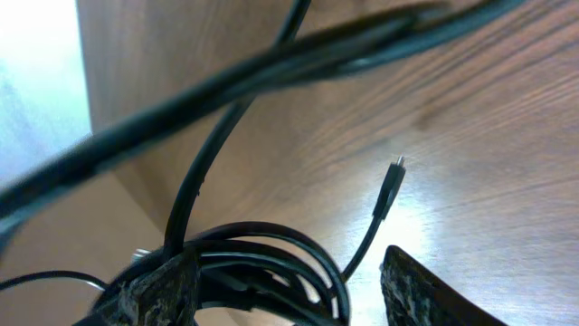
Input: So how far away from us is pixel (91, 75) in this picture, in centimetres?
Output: ~57.0 centimetres.
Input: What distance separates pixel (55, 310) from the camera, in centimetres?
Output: ~69.6 centimetres.
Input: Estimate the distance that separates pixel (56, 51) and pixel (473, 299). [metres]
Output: ~0.684 metres.
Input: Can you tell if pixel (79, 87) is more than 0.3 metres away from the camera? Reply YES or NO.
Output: YES.
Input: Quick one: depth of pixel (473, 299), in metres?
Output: ~0.255 metres.
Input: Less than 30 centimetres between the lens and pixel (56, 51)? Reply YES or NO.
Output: NO.
